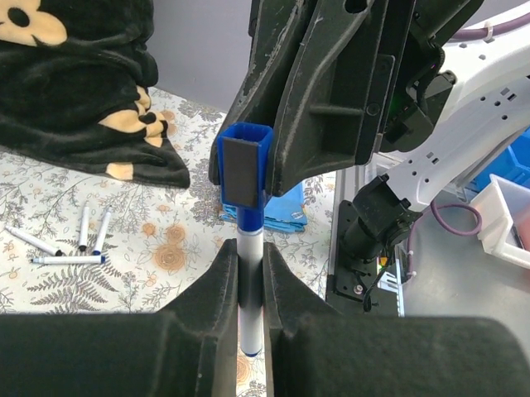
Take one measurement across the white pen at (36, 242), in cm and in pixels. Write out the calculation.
Physical size ≈ 8.1 cm
Edges: (6, 226), (60, 255)
Size in pixels = √((60 − 6)² + (255 − 226)²) = 61 px
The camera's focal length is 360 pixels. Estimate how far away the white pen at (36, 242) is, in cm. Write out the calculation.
Distance from the camera = focal length × physical size / size in pixels = 360 × 8.1 / 61 = 47.8 cm
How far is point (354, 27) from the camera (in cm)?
12.5
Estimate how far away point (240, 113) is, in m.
0.11
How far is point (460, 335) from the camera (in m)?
0.03
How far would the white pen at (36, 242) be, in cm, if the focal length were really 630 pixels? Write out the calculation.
Distance from the camera = focal length × physical size / size in pixels = 630 × 8.1 / 61 = 83.7 cm
